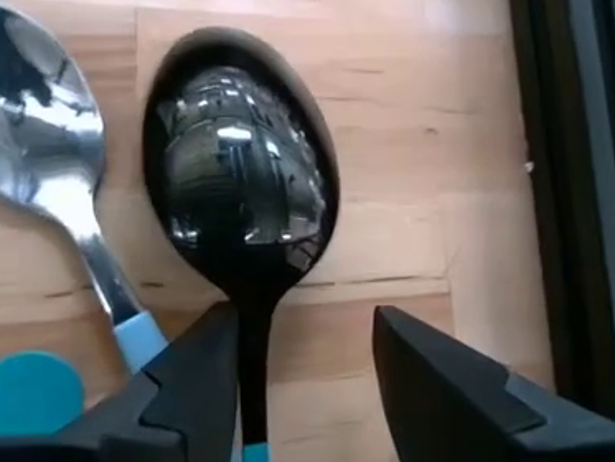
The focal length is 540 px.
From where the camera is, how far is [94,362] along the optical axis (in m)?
0.106

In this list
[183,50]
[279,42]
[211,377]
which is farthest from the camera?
[279,42]

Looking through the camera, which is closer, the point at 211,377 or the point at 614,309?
the point at 211,377

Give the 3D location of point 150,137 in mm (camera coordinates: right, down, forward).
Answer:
(-31, -18, 102)

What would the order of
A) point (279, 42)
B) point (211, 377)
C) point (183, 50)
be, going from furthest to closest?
1. point (279, 42)
2. point (183, 50)
3. point (211, 377)

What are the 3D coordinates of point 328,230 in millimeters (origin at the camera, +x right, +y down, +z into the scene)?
(4, 0, 106)

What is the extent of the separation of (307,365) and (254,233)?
36mm

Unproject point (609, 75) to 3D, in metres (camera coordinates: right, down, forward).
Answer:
(0.075, -0.039, 0.138)

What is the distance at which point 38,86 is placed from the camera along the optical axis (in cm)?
10.2

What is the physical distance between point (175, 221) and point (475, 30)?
3.82 inches

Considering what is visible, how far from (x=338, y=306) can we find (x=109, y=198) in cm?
5.6

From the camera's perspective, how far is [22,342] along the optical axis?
0.104m

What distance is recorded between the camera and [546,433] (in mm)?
61

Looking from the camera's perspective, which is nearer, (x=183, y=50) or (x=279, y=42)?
(x=183, y=50)

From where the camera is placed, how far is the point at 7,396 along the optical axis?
0.326 ft

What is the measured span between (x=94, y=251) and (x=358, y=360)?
6.2 cm

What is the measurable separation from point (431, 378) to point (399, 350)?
0.038ft

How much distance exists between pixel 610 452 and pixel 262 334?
0.215 feet

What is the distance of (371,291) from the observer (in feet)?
0.409

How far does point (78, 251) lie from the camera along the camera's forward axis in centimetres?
10.8

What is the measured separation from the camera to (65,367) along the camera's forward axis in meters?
0.104

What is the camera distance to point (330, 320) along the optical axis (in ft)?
0.396

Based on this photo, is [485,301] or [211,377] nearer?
[211,377]
